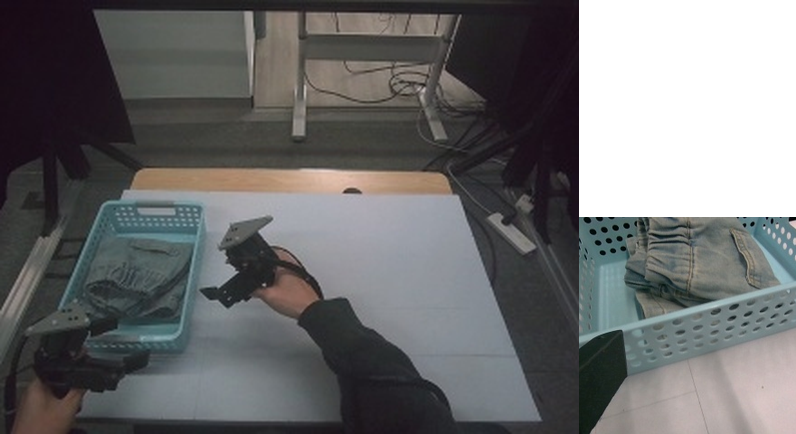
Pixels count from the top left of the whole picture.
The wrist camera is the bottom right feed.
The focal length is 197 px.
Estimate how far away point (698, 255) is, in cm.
19.7
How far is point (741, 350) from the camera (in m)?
0.20
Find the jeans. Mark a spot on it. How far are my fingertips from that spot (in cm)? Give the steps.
Where the fingertips would meet: pixel (716, 340), depth ≈ 11.2 cm
Jeans: pixel (704, 258), depth ≈ 20.0 cm
Ahead = object depth - fingertip depth = 20.0 - 11.2 = 8.8 cm
Right of the fingertips ≈ -0.5 cm
Down from the fingertips ≈ -7.7 cm
Straight-line distance = √(ahead² + right² + down²) = √(8.8² + (-0.5)² + (-7.7)²) = 11.7 cm
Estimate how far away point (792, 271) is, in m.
0.27
